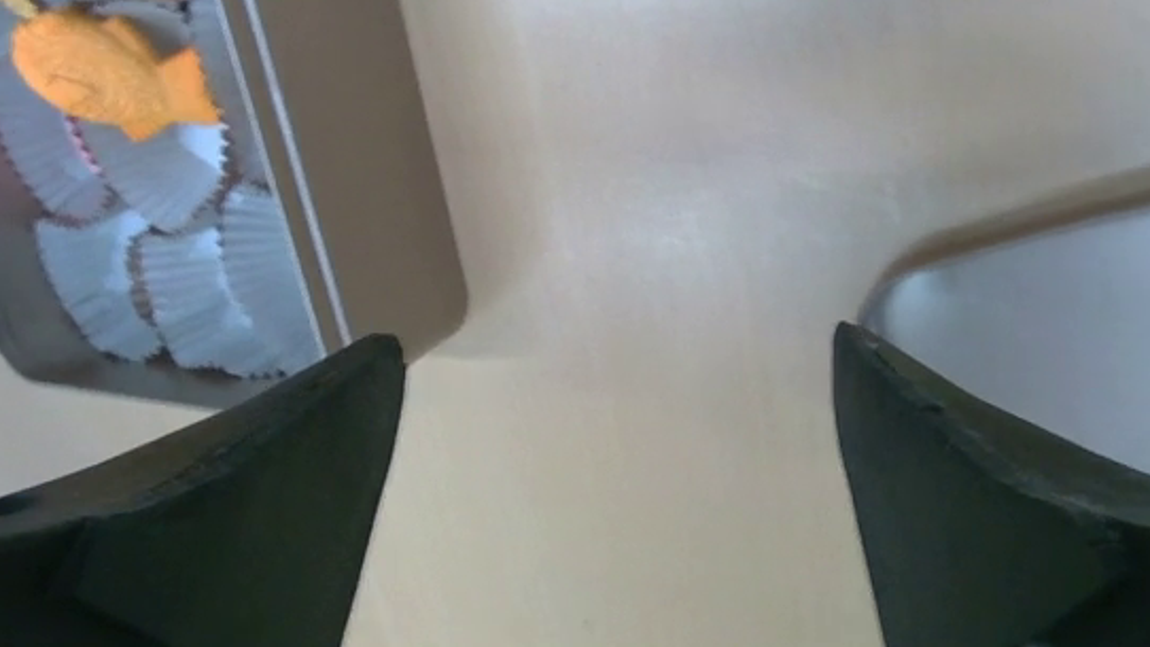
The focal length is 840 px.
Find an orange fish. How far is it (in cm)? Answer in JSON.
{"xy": [85, 64], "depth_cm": 26.3}
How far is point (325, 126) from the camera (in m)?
0.22
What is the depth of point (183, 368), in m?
0.30
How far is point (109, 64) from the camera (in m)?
0.27
